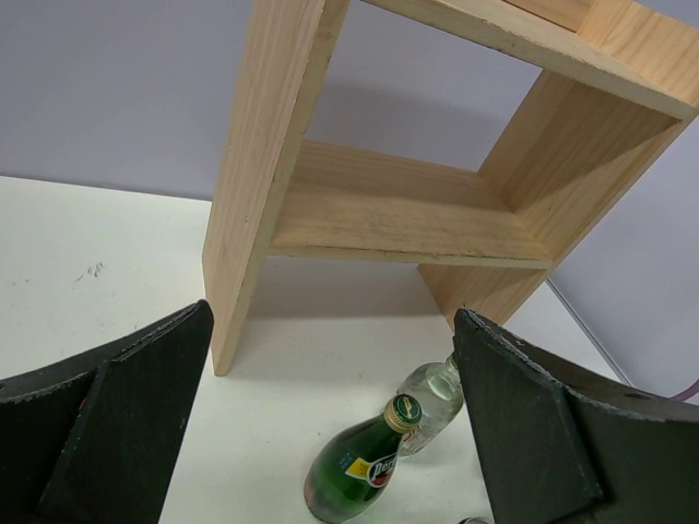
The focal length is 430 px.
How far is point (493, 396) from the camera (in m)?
0.108
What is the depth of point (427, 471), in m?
0.508
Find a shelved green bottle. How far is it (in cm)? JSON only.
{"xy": [351, 472], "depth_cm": 36.6}
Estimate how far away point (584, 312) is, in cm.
93.5
